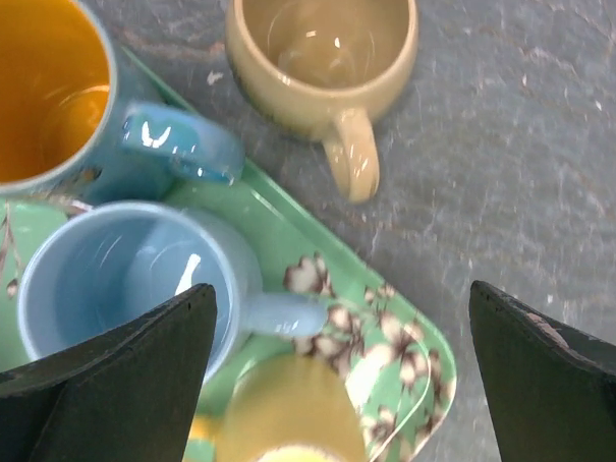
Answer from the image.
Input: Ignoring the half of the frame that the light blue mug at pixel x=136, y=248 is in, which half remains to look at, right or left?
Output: right
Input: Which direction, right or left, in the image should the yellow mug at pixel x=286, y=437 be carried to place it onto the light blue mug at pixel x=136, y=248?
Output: left
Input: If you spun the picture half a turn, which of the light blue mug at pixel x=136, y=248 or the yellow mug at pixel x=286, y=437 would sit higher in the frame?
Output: the yellow mug
